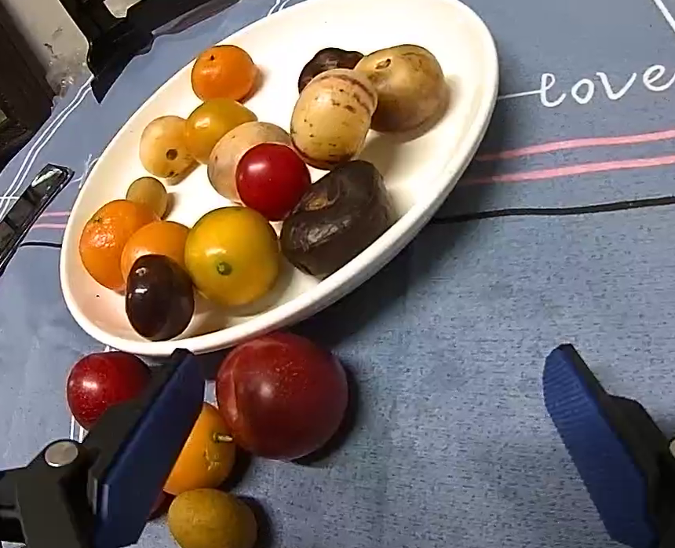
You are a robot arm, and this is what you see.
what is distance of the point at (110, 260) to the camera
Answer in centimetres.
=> Maybe 21.1cm.
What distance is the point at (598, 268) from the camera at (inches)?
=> It's about 5.5in away.
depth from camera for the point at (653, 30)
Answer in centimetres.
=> Somewhere near 17.8cm.
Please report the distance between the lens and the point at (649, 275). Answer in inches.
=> 5.1in or so.
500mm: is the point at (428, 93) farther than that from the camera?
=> No
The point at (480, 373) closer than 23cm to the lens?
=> Yes
